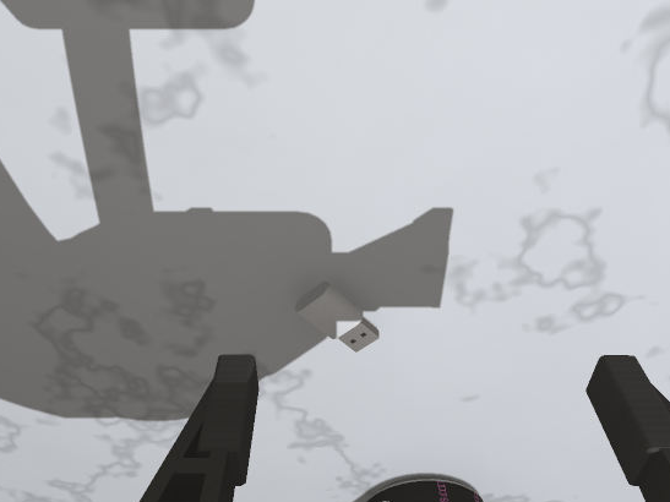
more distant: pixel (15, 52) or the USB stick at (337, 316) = the USB stick at (337, 316)
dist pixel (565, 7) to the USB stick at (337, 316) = 0.120 metres
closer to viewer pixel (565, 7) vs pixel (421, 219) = pixel (565, 7)
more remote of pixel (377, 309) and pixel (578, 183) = pixel (377, 309)
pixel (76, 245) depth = 0.191 metres
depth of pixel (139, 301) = 0.207 metres
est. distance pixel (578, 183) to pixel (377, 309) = 0.083 metres
